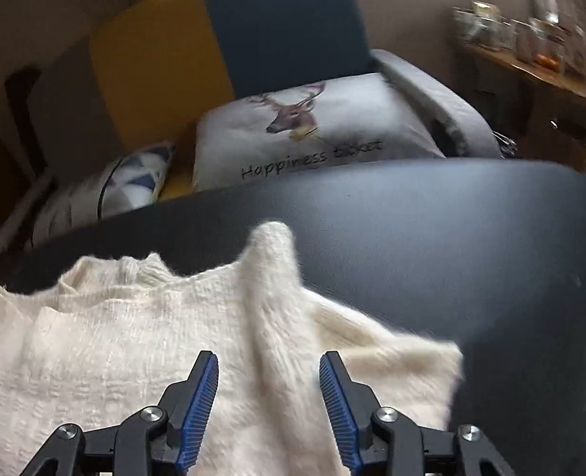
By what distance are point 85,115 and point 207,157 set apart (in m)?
0.54

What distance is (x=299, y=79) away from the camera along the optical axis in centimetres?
67.7

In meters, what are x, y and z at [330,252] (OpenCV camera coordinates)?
(0.028, 0.010, 0.217)

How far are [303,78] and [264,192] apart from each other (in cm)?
53.6

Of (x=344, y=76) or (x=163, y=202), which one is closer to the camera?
(x=163, y=202)

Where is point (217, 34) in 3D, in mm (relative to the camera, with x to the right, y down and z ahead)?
(-174, -528, 603)

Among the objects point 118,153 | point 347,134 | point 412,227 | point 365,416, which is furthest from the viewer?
point 118,153

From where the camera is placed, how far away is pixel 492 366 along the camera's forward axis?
0.435 ft

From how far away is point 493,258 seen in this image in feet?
0.60

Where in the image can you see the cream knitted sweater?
(141, 375)

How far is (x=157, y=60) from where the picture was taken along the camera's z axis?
2.065ft

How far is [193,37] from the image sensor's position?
23.73 inches

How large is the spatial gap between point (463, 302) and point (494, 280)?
3.3cm

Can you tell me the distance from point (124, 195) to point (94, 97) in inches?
15.89

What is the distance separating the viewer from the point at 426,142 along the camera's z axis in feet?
1.67

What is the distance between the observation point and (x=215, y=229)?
0.26 m

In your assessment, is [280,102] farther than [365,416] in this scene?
Yes

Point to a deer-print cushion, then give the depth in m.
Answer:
(313, 137), 0.533 m

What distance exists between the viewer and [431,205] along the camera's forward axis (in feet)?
0.76
